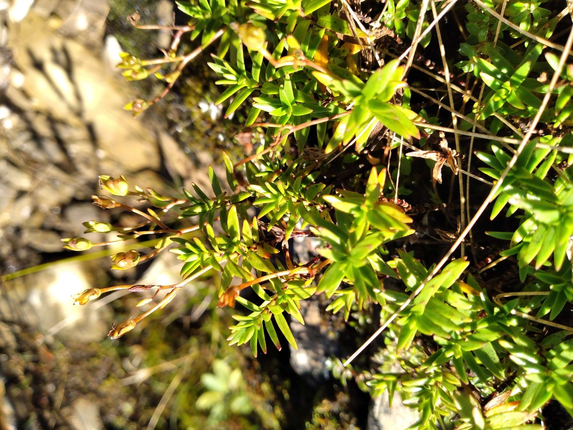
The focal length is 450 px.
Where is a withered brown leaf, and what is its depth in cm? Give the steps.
Pixel: (439, 159)
Endpoints: (406, 152), (457, 165)
Size in the image = sqrt((457 - 406)^2 + (165 - 152)^2) = 53 px
Actual size: about 1.9 cm
Distance from the camera = focal length * actual size / size in the image = 450 * 1.9 / 53 = 16.1 cm
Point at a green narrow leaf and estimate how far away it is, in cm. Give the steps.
Pixel: (285, 329)
Endpoints: (276, 313), (296, 348)
Size in the image = sqrt((296 - 276)^2 + (348 - 313)^2) = 40 px
Actual size: about 1.4 cm
Distance from the camera = focal length * actual size / size in the image = 450 * 1.4 / 40 = 15.8 cm
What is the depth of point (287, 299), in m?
0.157
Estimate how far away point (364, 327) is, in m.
0.229
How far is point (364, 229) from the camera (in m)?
0.137
